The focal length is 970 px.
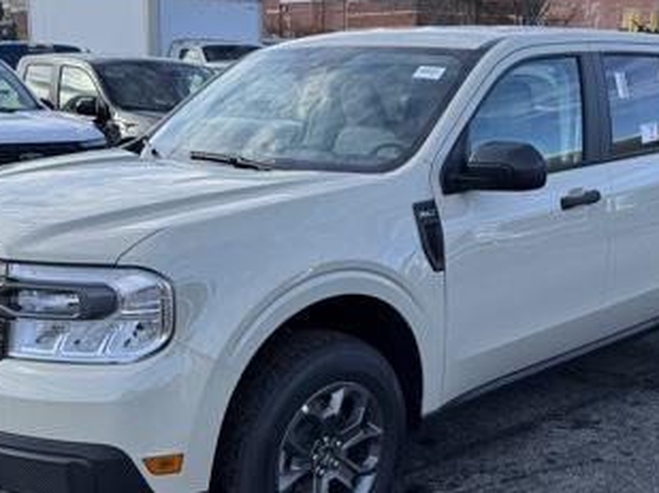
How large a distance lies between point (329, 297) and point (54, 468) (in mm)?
1030

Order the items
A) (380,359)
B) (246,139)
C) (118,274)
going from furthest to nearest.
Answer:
(246,139) > (380,359) > (118,274)

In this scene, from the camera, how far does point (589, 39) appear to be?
4552mm

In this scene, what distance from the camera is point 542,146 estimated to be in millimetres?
4124

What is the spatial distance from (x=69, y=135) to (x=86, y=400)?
18.4 feet

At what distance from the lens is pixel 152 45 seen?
794 inches

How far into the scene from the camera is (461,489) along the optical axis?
4.01m

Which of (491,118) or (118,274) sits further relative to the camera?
(491,118)

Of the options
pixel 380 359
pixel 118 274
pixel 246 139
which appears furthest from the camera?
pixel 246 139

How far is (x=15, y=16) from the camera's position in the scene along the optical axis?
226 feet

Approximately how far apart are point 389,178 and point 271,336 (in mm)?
747

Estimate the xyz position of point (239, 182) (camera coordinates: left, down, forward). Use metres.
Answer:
(0.32, -0.22, 3.44)

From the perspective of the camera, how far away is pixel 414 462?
14.0 ft

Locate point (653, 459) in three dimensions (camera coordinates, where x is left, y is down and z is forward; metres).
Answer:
(-1.49, 0.98, 4.39)

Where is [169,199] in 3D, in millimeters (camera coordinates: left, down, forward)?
(529, -153, 3201)

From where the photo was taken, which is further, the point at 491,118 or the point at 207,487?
the point at 491,118

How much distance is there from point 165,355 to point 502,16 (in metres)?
38.4

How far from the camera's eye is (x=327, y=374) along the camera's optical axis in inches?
125

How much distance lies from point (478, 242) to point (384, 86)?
779 millimetres

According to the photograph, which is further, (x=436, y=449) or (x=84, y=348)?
(x=436, y=449)

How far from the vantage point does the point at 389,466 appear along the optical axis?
3.52 meters

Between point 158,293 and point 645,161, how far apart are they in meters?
2.82

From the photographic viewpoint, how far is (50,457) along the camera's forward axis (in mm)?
2735
